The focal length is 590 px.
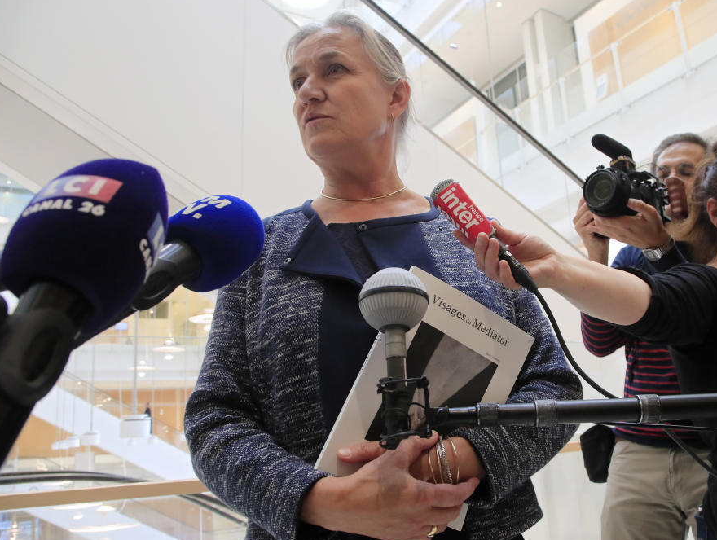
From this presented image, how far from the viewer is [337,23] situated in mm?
958

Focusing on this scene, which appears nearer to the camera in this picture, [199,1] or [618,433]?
[618,433]

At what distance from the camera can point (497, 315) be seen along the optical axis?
2.33 feet

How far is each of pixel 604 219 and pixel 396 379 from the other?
852mm

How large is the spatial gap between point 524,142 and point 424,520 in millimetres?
3188

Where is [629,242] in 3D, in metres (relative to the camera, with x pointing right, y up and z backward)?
(0.54, 0.06, -1.18)

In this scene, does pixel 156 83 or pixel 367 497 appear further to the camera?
pixel 156 83

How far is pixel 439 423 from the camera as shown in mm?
531

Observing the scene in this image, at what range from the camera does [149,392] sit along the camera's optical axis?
20.9 ft

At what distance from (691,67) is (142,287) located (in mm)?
6347

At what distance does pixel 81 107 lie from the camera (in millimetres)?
2151

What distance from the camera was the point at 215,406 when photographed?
732mm

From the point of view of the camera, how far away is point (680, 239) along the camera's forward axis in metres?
1.14

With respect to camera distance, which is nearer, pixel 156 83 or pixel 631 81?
pixel 156 83

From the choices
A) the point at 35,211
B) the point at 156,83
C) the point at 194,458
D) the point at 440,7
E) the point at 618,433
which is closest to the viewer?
the point at 35,211

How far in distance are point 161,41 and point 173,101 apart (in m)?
0.24

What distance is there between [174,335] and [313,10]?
3.42 metres

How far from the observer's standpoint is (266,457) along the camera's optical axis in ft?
2.14

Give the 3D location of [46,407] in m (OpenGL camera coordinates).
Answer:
(-2.92, -1.29, -5.47)

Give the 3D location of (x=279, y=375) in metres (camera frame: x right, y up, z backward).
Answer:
(-0.10, -0.13, -0.74)

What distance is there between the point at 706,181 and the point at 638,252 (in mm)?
514

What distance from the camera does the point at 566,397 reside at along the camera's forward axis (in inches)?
29.4

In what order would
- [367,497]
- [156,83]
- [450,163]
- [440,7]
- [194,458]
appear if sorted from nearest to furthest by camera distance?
1. [367,497]
2. [194,458]
3. [156,83]
4. [450,163]
5. [440,7]
